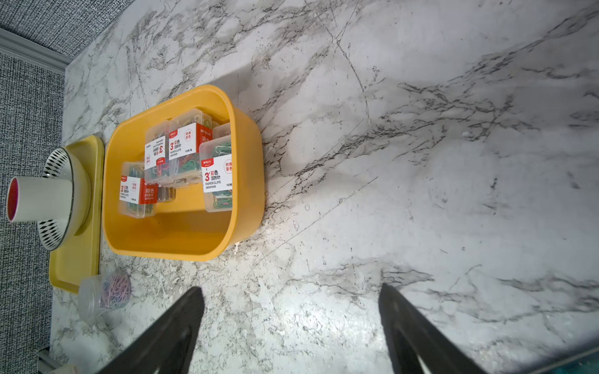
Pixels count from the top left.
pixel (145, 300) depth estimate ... 13.3 inches.
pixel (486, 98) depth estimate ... 6.4 inches.
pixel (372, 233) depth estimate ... 7.5 inches.
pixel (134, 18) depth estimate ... 17.1 inches.
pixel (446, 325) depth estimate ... 6.4 inches.
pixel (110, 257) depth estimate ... 15.8 inches.
